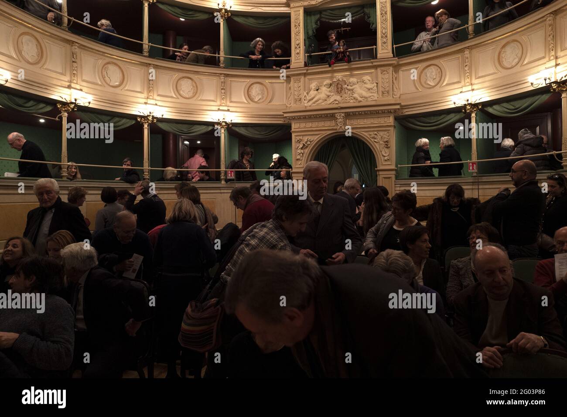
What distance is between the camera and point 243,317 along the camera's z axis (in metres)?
1.12

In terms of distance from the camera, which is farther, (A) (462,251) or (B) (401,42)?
(B) (401,42)

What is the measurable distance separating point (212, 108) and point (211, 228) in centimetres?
750

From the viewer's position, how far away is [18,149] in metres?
6.57

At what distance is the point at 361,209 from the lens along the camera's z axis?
16.2 ft

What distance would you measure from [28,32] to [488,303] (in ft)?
31.4

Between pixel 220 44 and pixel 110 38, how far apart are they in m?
3.15

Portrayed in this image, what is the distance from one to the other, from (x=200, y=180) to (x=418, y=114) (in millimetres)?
5727

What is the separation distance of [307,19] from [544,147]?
700cm

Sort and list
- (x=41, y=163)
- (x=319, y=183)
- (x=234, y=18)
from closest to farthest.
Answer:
(x=319, y=183), (x=41, y=163), (x=234, y=18)

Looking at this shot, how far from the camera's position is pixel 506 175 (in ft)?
26.7

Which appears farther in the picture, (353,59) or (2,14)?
(353,59)

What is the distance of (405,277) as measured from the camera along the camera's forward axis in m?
2.20

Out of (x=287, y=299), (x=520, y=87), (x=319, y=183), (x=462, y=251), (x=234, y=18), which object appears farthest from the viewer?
(x=234, y=18)

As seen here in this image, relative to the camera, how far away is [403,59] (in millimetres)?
10422

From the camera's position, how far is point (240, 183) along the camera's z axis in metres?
10.4

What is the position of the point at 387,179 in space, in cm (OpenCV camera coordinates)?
(258, -71, 1030)

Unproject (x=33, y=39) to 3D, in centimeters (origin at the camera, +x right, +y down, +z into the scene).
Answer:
(-504, -341, 841)

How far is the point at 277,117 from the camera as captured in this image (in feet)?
38.1

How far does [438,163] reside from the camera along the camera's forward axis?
8.52 m

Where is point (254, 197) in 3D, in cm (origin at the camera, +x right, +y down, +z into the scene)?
(-26, -9, 366)

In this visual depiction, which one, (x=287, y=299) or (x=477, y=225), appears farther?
(x=477, y=225)

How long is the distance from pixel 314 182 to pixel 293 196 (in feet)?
2.14
